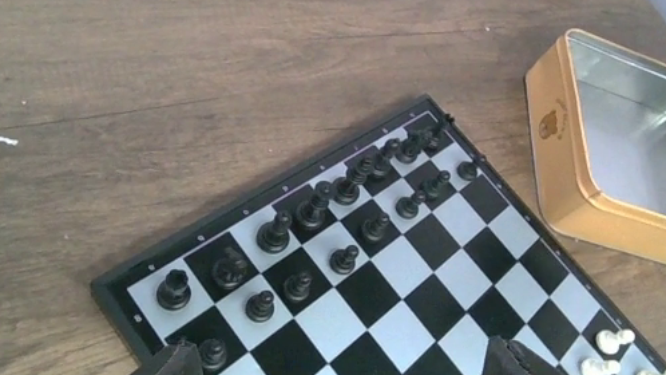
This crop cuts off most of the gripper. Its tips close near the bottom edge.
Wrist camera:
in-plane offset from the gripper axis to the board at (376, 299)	Right 2 centimetres / down 13 centimetres
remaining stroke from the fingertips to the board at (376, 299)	19 centimetres
